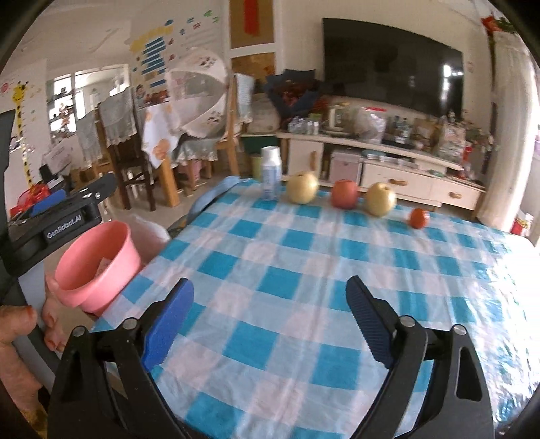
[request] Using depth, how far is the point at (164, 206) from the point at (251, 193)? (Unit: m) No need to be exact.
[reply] It comes to 1.17m.
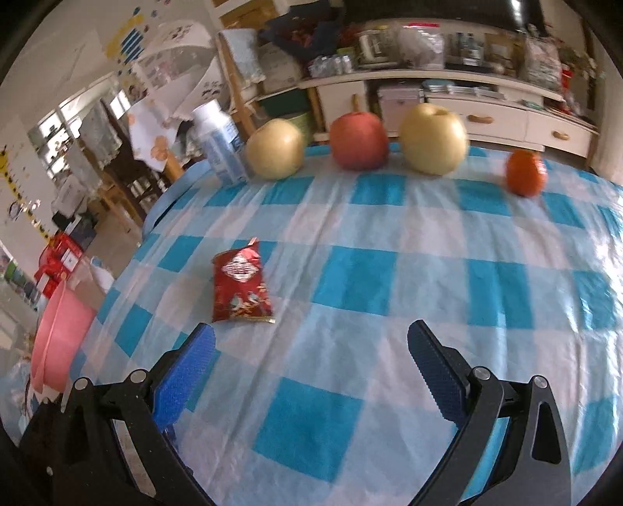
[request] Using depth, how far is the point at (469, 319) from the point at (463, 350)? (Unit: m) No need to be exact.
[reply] It comes to 0.02m.
